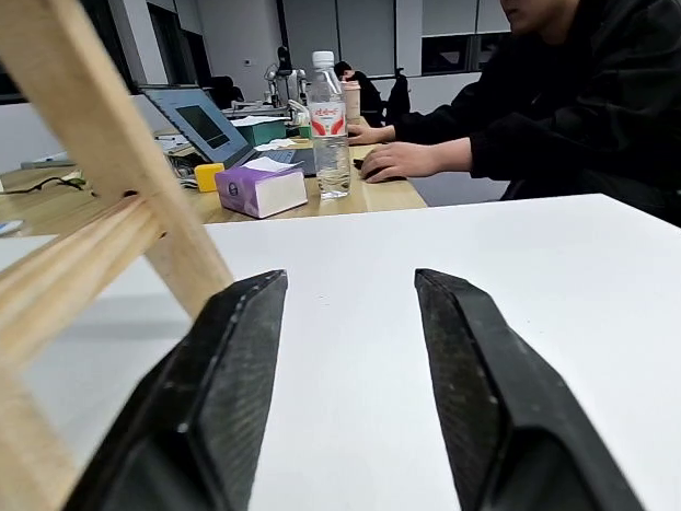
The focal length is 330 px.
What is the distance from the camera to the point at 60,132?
0.172m

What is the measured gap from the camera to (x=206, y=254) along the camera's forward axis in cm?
21.4

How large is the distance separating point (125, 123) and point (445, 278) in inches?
6.89

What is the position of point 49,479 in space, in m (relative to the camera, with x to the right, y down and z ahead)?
(-0.084, 0.065, 0.093)

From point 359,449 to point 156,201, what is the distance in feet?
0.566

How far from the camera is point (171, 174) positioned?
19.7 cm

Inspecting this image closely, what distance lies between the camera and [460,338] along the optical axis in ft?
0.214

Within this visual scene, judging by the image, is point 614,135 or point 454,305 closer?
point 454,305

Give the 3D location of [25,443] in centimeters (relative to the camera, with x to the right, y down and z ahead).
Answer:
(-8.7, 5.2, 8.9)

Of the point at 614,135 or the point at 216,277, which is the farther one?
the point at 614,135

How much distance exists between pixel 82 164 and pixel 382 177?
0.568 meters

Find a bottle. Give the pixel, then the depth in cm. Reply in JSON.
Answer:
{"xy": [329, 127], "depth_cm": 54.2}

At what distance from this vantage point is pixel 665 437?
6.38 inches

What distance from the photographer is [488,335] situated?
0.062 meters

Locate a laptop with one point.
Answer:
(202, 120)

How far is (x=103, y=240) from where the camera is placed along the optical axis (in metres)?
0.154

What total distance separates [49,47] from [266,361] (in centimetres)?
17.7

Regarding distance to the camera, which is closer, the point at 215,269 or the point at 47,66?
the point at 47,66

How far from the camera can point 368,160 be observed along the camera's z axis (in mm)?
708
